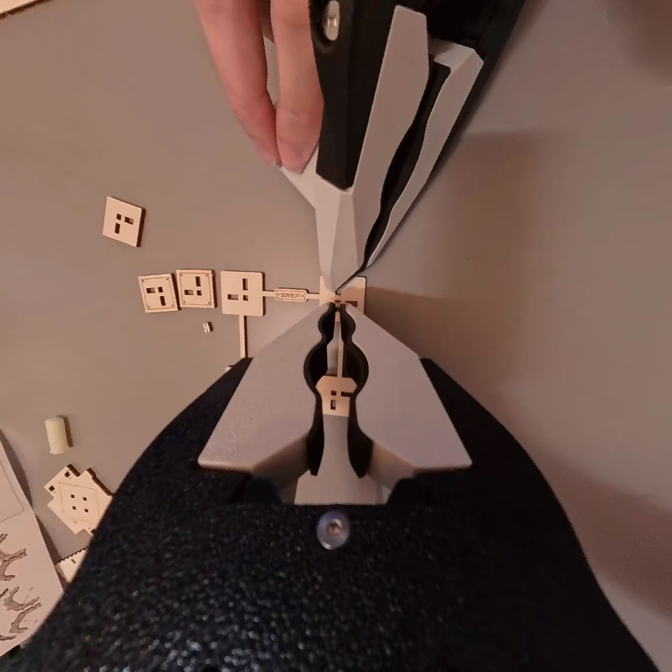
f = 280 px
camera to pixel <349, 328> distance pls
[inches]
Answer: The camera is 4.6 inches from pixel <349, 328>.
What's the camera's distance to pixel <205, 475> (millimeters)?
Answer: I'd estimate 63 millimeters.
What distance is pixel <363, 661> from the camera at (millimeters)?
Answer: I'd estimate 37 millimeters.
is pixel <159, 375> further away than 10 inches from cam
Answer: Nope.
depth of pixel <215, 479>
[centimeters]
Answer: Close to 6.2 centimeters.
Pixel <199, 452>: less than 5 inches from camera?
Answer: Yep.
